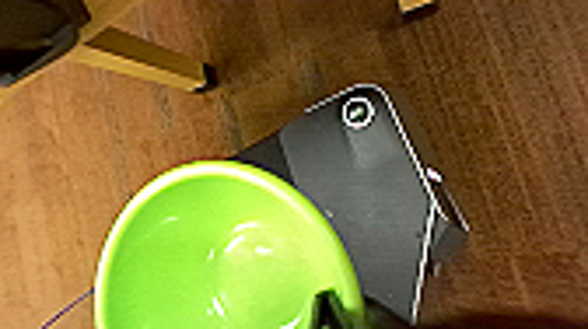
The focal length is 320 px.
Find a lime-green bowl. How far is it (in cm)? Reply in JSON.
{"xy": [222, 253], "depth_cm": 18.0}
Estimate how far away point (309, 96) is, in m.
0.906
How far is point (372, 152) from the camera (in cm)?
55.9
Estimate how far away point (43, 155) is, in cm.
167.1
